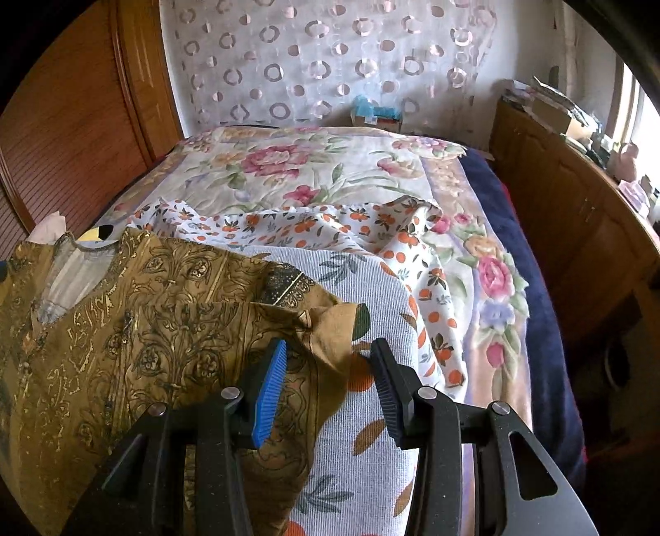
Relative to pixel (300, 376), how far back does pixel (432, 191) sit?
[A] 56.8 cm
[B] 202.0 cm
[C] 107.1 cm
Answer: A
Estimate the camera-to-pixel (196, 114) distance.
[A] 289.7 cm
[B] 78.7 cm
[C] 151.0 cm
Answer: C
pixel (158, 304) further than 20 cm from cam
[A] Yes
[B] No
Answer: B
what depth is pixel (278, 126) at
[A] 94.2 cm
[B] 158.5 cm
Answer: B
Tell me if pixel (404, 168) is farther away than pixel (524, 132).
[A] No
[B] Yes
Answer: A
